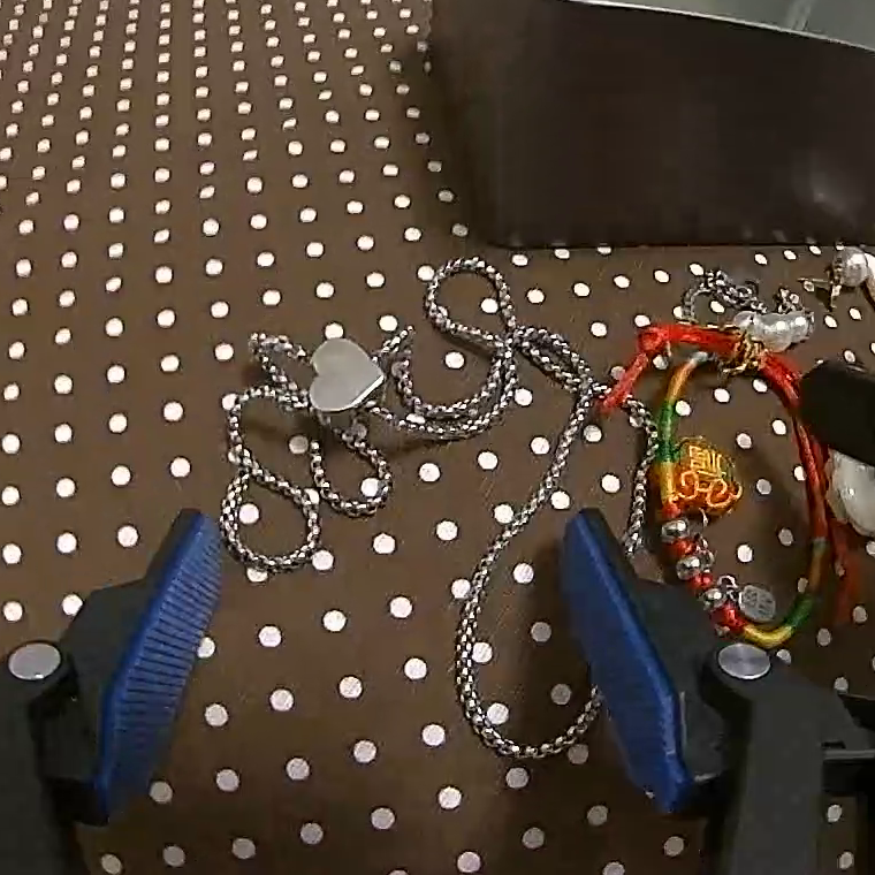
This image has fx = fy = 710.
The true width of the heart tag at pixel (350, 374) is 13 mm.
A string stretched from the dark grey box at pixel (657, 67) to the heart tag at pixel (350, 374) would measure 85 mm.
